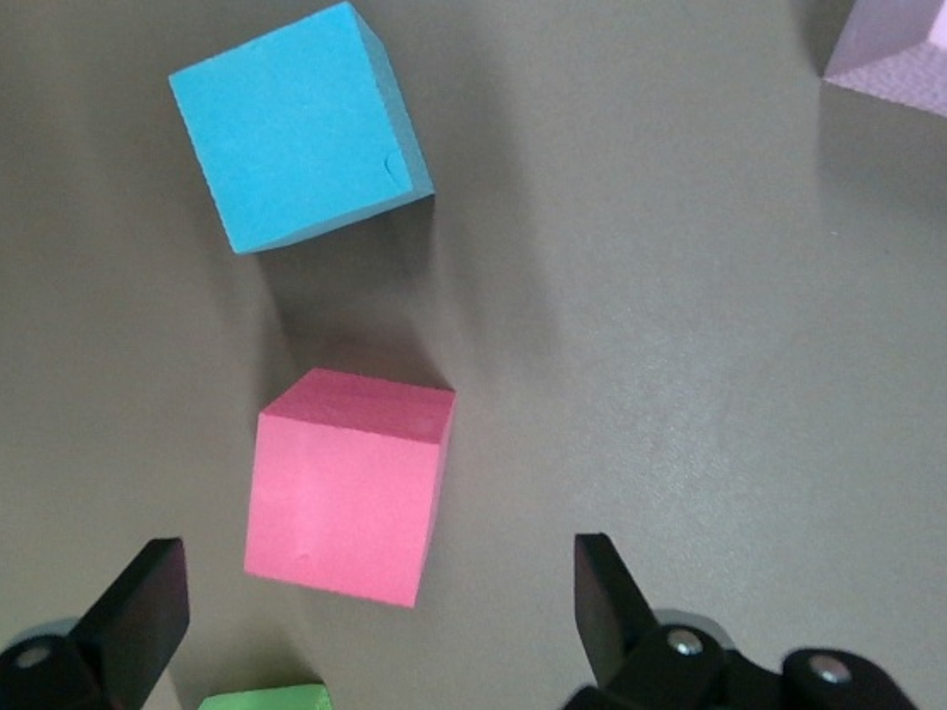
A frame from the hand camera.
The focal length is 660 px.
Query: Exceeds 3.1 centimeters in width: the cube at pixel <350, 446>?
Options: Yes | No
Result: Yes
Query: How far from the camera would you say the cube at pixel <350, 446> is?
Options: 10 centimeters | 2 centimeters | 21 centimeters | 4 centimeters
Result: 21 centimeters
